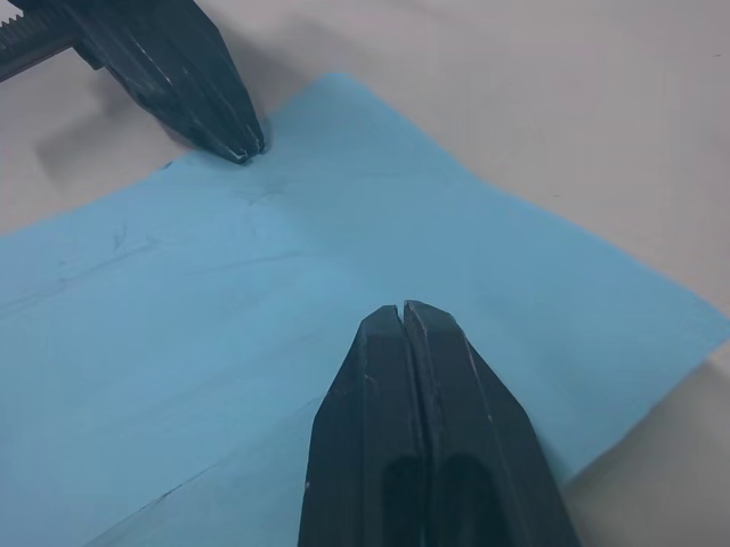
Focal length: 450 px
The spot at pixel [368, 368] sits 68 mm from the camera.
In the depth comparison of the spot at pixel [453, 127] and the spot at pixel [443, 522], the closer one is the spot at pixel [443, 522].
From the spot at pixel [121, 417] to the spot at pixel [368, 368] it is 63 mm.
Of the two, the spot at pixel [447, 184] and the spot at pixel [121, 417], the farther is the spot at pixel [447, 184].
When the spot at pixel [427, 497] and the spot at pixel [391, 86] are compared by distance to the camera, the closer is the spot at pixel [427, 497].
A straight line from the spot at pixel [453, 127] to the spot at pixel [443, 522] would be 116 mm long.
